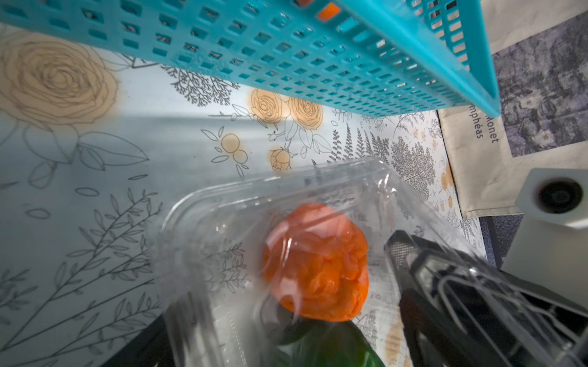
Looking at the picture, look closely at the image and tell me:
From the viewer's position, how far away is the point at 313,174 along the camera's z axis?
17.5 cm

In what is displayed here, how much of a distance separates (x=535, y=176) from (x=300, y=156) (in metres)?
0.163

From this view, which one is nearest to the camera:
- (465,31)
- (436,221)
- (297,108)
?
(297,108)

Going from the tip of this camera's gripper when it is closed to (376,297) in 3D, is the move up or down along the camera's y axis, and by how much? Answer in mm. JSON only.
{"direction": "down", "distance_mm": 56}

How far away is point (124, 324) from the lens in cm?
9.2

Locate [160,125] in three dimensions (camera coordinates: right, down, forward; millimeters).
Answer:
(-73, -28, 110)

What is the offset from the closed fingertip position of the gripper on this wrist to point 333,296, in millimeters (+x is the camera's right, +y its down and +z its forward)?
(22, 14, 30)

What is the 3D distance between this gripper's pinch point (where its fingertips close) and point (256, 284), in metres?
0.043

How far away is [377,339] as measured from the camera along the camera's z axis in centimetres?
19.8

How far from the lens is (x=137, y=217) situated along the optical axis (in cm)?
10.0

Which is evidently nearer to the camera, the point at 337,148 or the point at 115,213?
the point at 115,213

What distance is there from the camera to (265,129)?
151 mm

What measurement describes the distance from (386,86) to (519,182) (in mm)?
388

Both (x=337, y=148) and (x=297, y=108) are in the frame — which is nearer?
(x=297, y=108)

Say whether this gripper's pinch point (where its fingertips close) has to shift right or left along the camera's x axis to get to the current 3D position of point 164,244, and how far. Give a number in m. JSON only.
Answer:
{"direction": "left", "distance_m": 0.067}

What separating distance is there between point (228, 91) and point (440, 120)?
0.419m

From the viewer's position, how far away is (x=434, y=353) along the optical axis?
0.210ft

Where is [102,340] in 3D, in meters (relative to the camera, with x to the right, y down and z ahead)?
(-0.082, 0.063, 0.087)

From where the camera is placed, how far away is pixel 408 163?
0.953 feet

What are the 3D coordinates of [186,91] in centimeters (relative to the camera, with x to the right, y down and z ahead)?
(-6.4, -5.0, 12.1)

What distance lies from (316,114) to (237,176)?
0.095m

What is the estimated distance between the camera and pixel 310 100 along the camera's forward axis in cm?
17.0

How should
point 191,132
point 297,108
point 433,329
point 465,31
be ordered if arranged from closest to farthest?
point 433,329, point 191,132, point 297,108, point 465,31

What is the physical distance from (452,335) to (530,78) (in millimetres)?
451

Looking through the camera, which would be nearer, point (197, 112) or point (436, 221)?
point (197, 112)

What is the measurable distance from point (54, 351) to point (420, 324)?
0.138 meters

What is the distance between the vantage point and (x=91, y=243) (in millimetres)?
89
